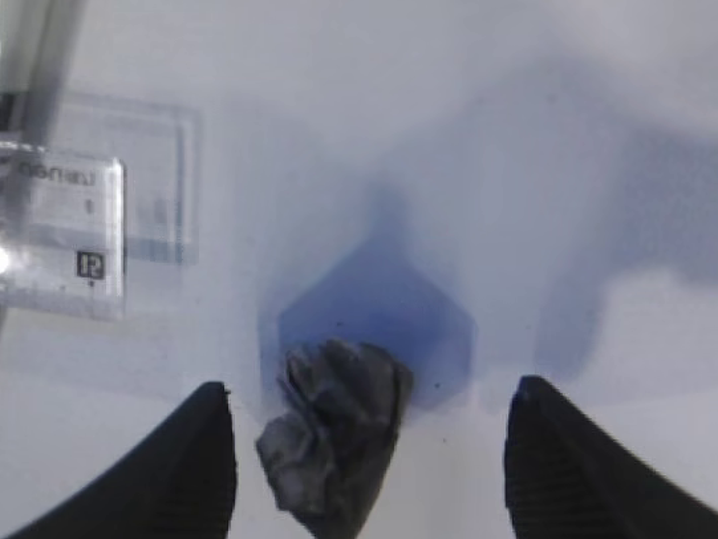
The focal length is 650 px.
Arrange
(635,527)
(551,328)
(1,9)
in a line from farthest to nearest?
(551,328) → (1,9) → (635,527)

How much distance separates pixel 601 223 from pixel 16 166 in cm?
10.1

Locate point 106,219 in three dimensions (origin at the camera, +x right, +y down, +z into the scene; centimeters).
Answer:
(-4.2, -0.8, 11.0)

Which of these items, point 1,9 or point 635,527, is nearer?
point 635,527

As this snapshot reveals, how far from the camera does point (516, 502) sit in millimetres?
113

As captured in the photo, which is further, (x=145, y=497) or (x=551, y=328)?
(x=551, y=328)

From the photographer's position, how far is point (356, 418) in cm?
11.0

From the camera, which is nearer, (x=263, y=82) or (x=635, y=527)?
(x=635, y=527)

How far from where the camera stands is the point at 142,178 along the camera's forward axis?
12.0cm

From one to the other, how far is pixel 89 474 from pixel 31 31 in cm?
9.4

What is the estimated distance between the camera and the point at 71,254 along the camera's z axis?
11.5 centimetres

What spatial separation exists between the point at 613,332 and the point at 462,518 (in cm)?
5.4

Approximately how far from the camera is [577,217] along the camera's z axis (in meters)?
0.117

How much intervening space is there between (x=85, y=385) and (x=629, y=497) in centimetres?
10.8

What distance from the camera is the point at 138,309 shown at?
0.429ft

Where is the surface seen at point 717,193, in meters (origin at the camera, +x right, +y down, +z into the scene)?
(0.062, -0.013, 0.113)

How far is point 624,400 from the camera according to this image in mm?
130

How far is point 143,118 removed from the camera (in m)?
0.116

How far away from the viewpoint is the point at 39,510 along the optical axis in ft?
0.502

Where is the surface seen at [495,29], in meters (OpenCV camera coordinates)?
(0.022, -0.039, 0.106)

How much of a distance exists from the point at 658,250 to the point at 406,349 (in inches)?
1.98

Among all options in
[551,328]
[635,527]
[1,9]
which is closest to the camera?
[635,527]

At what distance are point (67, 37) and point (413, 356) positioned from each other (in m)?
0.084
